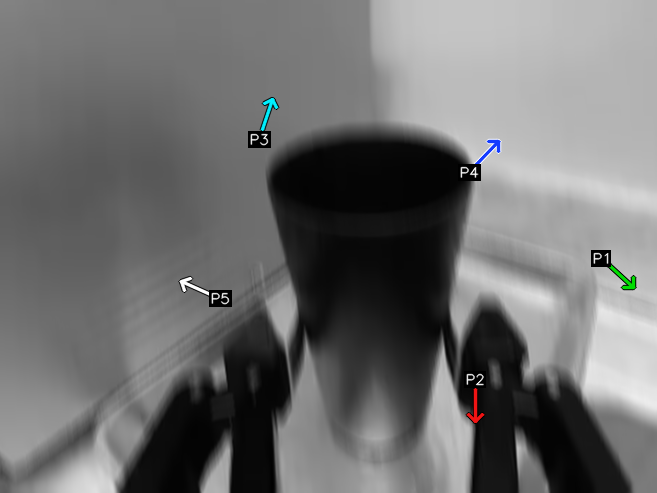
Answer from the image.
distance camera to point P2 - 107 millimeters.
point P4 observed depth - 335 millimeters.
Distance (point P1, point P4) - 189 millimeters.
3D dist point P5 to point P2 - 196 millimeters.
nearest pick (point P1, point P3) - Point P3.
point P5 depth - 238 millimeters.
